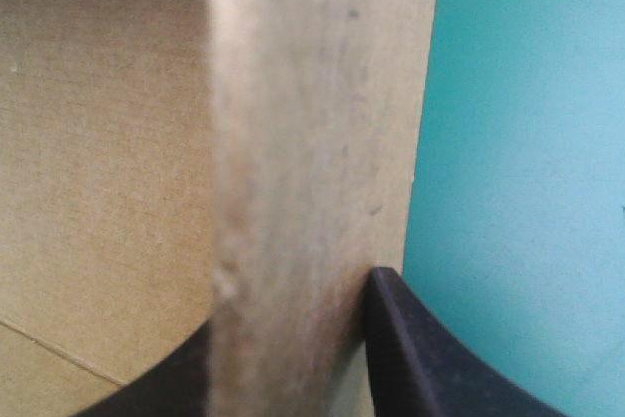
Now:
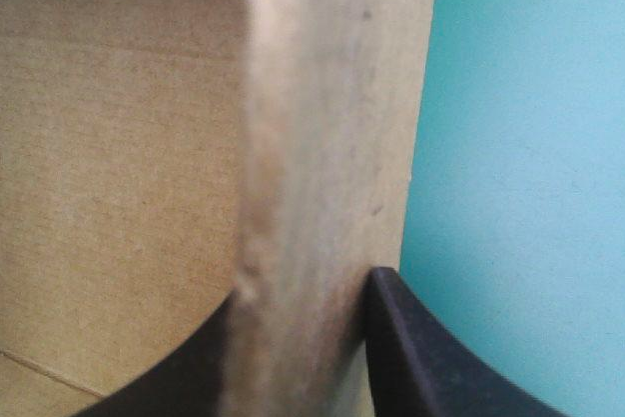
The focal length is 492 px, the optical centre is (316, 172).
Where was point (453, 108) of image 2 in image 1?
[455, 111]
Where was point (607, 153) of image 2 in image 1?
[582, 146]
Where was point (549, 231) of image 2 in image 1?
[531, 210]
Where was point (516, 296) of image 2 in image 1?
[501, 263]
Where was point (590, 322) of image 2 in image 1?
[562, 283]
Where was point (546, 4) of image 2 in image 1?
[536, 25]
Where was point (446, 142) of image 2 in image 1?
[448, 139]
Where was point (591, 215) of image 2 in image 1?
[566, 197]
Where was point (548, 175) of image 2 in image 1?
[532, 165]
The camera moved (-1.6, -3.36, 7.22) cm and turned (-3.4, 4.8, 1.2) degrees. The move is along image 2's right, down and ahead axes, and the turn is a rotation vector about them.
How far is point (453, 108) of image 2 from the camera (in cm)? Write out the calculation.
In image 1: (455, 111)
Lens distortion: small
With the camera's turn undone = (455, 111) rotated by (3.4, -4.8, -1.2) degrees = (411, 80)
Parallax in x = 411 - 453 = -42 px
Pixels from centre = 411 - 316 = 95 px
Depth = (focal length · move right - pixels from centre · move ahead) / parallax = (492 · (-1.6) - 95 · 7.22) / (-42) = (-787.2 - 685.9) / (-42) = -1473.1 / (-42) = 35.1 cm
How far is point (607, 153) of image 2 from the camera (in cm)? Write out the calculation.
In image 1: (582, 146)
Lens distortion: small
With the camera's turn undone = (582, 146) rotated by (3.4, -4.8, -1.2) degrees = (531, 113)
Parallax in x = 531 - 607 = -76 px
Pixels from centre = 531 - 316 = 215 px
Depth = (focal length · move right - pixels from centre · move ahead) / parallax = (492 · (-1.6) - 215 · 7.22) / (-76) = (-787.2 - 1552.3) / (-76) = -2339.5 / (-76) = 30.8 cm
